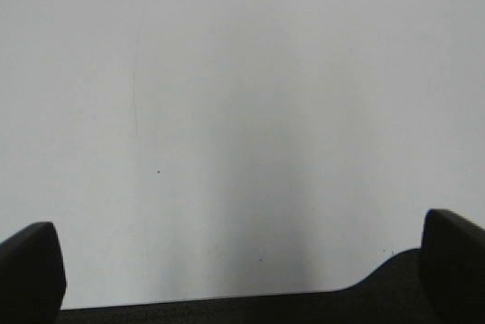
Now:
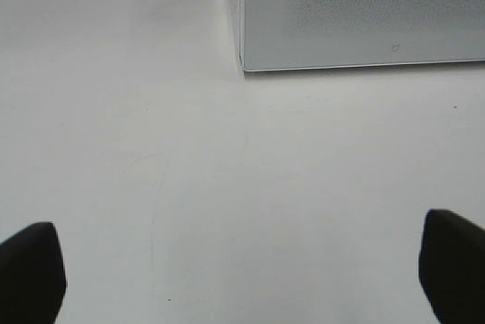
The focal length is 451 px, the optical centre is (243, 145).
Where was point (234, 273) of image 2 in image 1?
[230, 145]
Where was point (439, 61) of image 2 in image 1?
out of view
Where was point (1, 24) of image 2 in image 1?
out of view
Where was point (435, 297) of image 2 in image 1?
on the gripper
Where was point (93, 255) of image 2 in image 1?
[62, 118]
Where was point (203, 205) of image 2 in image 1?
[192, 58]
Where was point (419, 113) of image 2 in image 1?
out of view
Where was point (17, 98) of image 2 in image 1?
out of view
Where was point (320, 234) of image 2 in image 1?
[332, 100]
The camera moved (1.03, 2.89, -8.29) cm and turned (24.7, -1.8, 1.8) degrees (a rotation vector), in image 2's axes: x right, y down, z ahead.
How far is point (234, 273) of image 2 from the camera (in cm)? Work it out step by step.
In image 1: (230, 145)
Lens distortion: small
With the camera's turn undone = (230, 145) rotated by (-24.7, 1.8, -1.8) degrees = (247, 353)
Parallax in y = 353 - 273 = 80 px
Pixels from centre = 353 - 145 = 208 px
Depth = (focal length * move down - pixels from centre * move ahead) / parallax = (451 * 2.89 - 208 * (-8.29)) / 80 = (1303.39 - (-1724.32)) / 80 = 3027.71 / 80 = 37.8 cm
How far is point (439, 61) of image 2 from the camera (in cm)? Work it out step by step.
In image 1: out of view, so can't triangulate
Depth ≈ 53.8 cm
